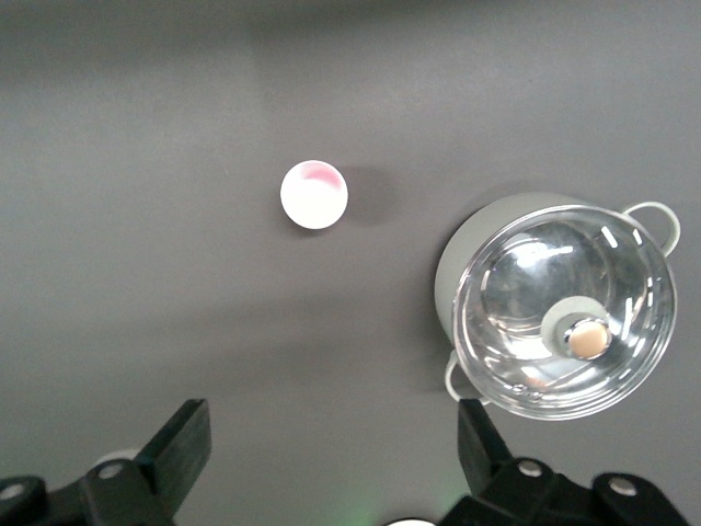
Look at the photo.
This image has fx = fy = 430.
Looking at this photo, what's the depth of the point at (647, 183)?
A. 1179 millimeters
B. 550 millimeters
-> B. 550 millimeters
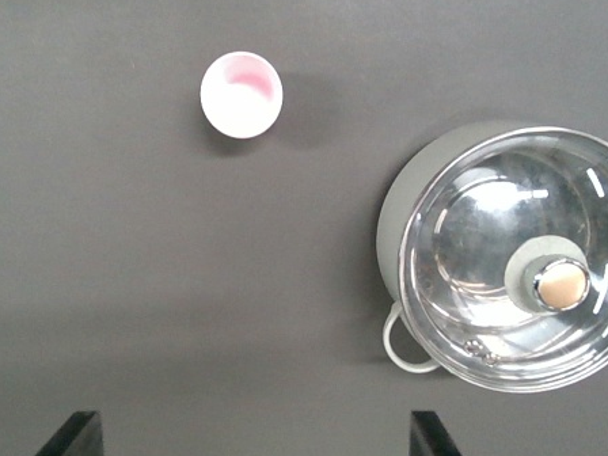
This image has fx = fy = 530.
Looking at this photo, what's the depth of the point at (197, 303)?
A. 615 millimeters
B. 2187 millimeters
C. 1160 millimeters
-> A. 615 millimeters
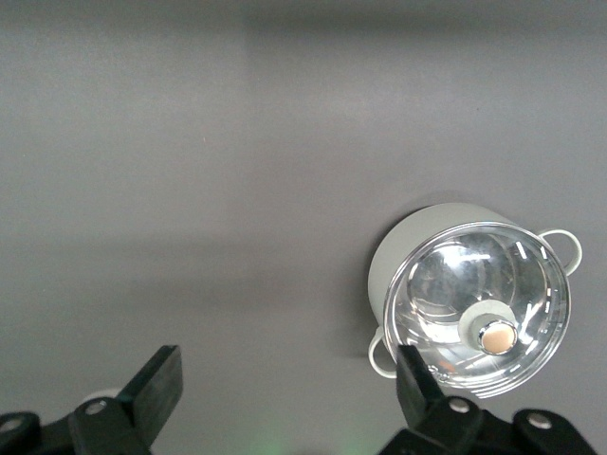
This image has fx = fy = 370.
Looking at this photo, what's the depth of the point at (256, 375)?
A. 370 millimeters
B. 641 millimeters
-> B. 641 millimeters
